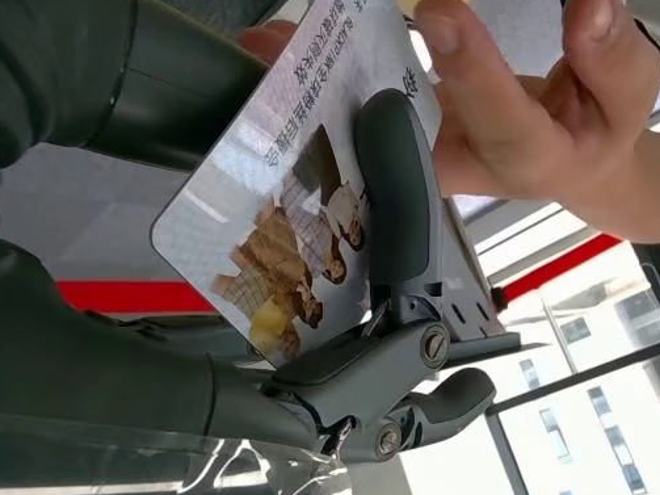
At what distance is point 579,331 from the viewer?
3396 millimetres

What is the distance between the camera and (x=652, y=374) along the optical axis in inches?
119.44

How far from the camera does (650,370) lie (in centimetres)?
305.1

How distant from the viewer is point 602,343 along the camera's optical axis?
3.274m

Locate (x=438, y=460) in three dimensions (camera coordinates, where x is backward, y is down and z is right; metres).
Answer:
(-3.095, 1.181, 0.610)

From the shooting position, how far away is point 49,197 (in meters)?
1.967

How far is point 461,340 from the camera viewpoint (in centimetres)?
108.0

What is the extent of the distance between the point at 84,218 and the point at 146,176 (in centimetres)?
31.2

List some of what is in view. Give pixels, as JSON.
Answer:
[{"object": "printed card", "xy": [288, 201]}]

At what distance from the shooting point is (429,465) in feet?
9.876

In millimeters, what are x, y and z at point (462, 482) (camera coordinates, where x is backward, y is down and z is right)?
(-3145, 1333, 756)

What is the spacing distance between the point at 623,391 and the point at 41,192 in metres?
3.085

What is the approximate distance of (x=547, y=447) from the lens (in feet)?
11.117
